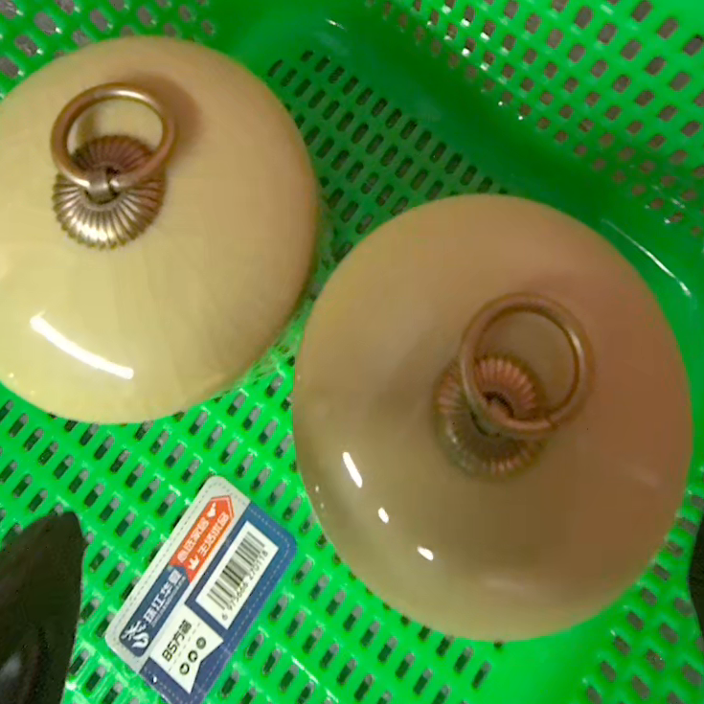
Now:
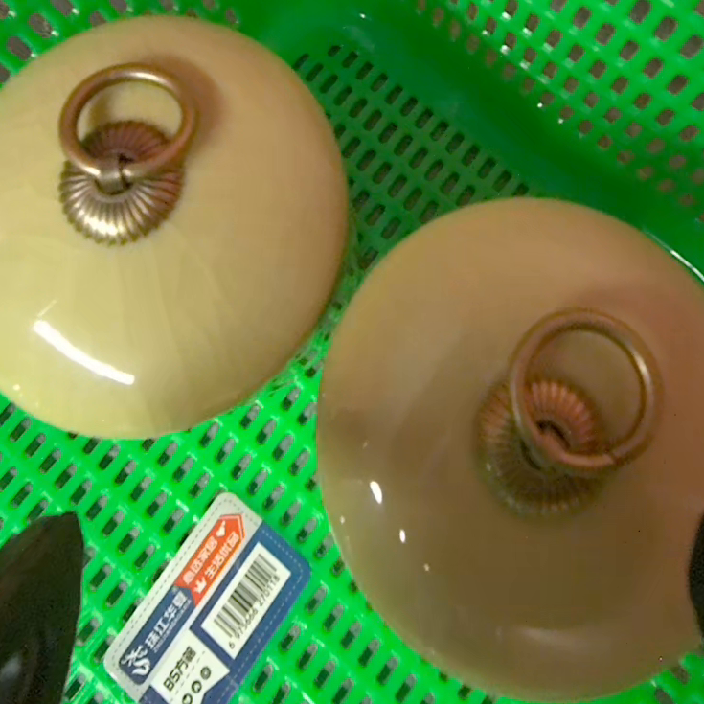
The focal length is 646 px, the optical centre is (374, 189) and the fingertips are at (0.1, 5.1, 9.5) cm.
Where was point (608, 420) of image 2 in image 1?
[548, 389]
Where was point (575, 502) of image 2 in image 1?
[519, 462]
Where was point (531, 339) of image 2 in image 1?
[479, 321]
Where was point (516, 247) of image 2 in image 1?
[476, 241]
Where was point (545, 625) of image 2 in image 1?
[501, 574]
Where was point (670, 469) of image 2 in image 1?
[603, 432]
